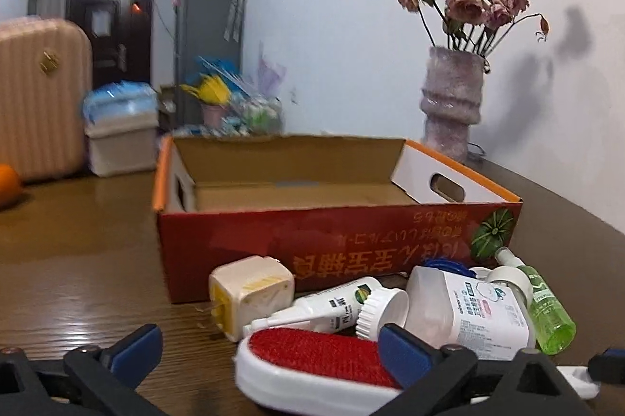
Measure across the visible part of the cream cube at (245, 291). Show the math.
Real span ≈ 5.5 cm
Edge pixels: (212, 315), (283, 265)
Span in pixels = √((283 - 212)² + (315 - 265)²) = 87 px
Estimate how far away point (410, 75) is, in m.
1.020
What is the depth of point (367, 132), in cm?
131.1
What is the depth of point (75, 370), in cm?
7.6
